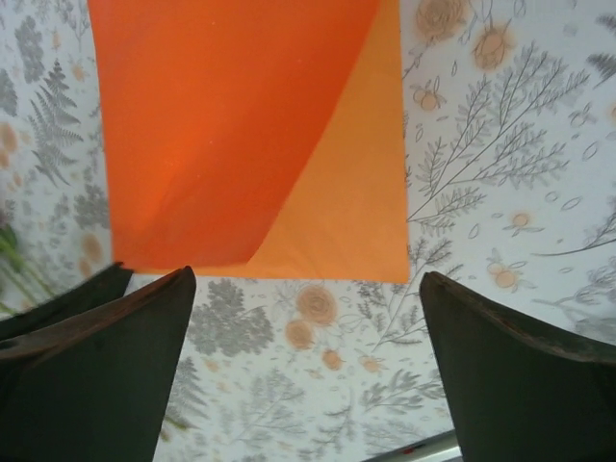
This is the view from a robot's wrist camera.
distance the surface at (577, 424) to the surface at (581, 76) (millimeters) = 215
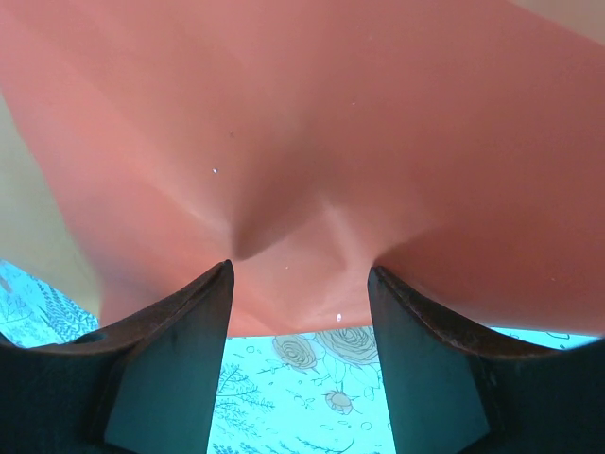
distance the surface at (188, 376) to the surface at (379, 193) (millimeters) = 81
